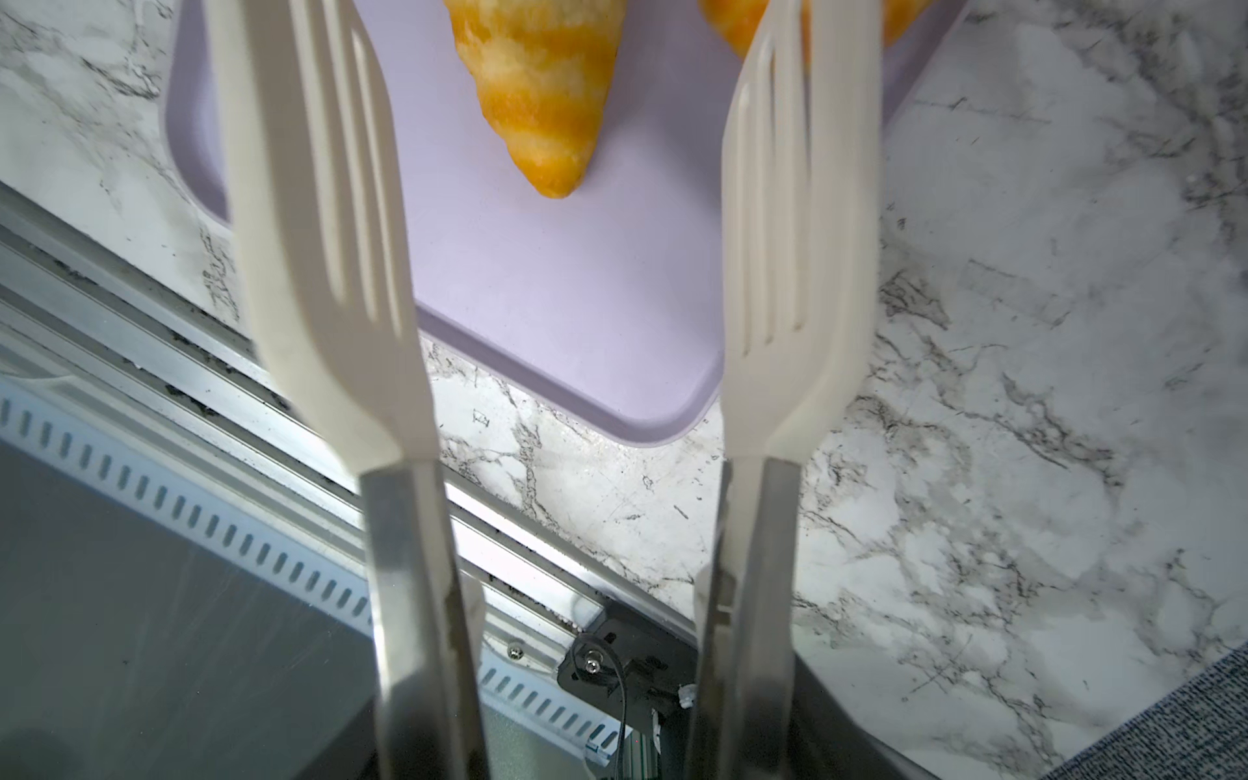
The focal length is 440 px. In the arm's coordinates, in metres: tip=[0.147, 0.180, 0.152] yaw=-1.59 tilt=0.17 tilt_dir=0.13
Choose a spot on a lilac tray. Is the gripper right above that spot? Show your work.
Lilac tray: pixel (569, 290)
Spot straight below the gripper: (607, 395)
Offset right in the image ≈ -0.018 m
Offset up in the image ≈ 0.051 m
Image right, in the arm's axes = (cos(yaw), sin(yaw)) = (cos(-1.59), sin(-1.59)) = (-0.019, -1.000)
Image up, in the arm's axes = (-sin(yaw), cos(yaw)) = (1.000, -0.019)
Move = offset right · image right + offset up · image up = -0.018 · (-0.019, -1.000) + 0.051 · (1.000, -0.019) = (0.051, 0.017) m
Target = tip + move = (0.147, 0.180) + (0.051, 0.017) = (0.198, 0.197) m
Distance to move = √(0.051² + 0.017²) = 0.054 m
Lined up (within 0.02 m)? 0.054 ≥ 0.02, so no
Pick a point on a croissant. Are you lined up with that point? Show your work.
Croissant: pixel (535, 50)
Spot straight below the gripper: (607, 395)
Offset right in the image ≈ -0.024 m
Offset up in the image ≈ 0.131 m
Image right, in the arm's axes = (cos(yaw), sin(yaw)) = (cos(-1.59), sin(-1.59)) = (-0.019, -1.000)
Image up, in the arm's axes = (-sin(yaw), cos(yaw)) = (1.000, -0.019)
Move = offset right · image right + offset up · image up = -0.024 · (-0.019, -1.000) + 0.131 · (1.000, -0.019) = (0.131, 0.022) m
Target = tip + move = (0.147, 0.180) + (0.131, 0.022) = (0.278, 0.202) m
Distance to move = √(0.131² + 0.022²) = 0.133 m
Lined up (within 0.02 m)? 0.133 ≥ 0.02, so no
